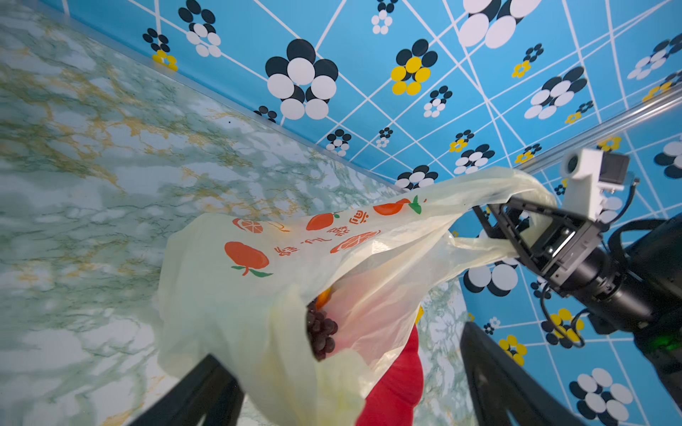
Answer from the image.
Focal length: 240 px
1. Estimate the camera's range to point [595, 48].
In camera coordinates, point [595, 48] has a depth of 19.9 inches.
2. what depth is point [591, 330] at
The distance between the camera and point [591, 330] comes out to 24.4 inches.
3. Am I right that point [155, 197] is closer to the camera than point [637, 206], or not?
Yes.
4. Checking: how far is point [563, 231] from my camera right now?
From where the picture was taken, point [563, 231] is about 9.3 inches away.
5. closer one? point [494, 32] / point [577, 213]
Comparing point [494, 32] with point [577, 213], the nearer to the camera is point [577, 213].
